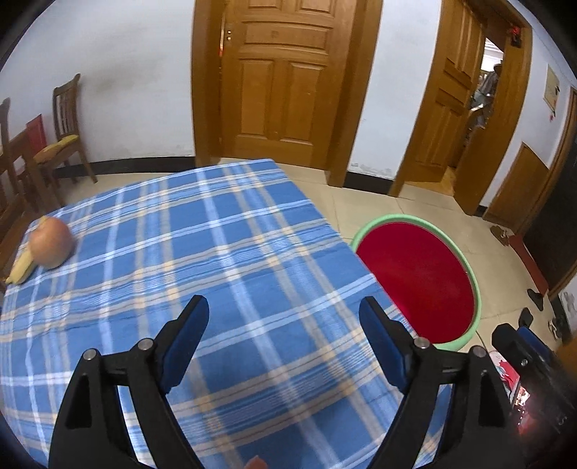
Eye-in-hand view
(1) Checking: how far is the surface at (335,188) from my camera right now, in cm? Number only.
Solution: 139
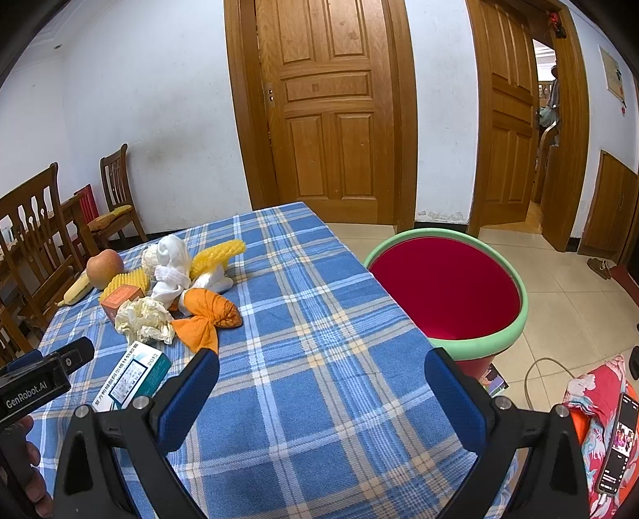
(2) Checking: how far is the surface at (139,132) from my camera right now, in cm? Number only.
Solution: 125
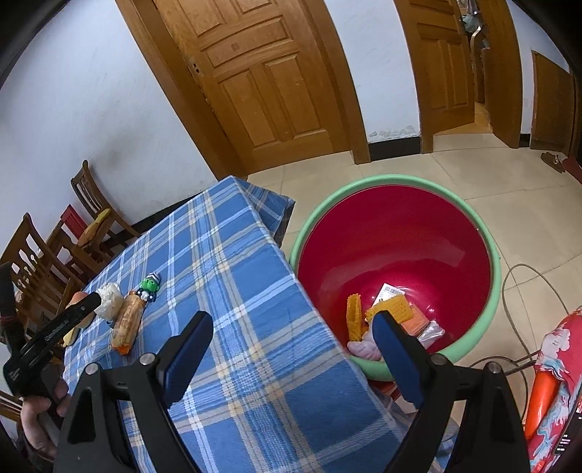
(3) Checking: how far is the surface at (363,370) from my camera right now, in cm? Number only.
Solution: 15
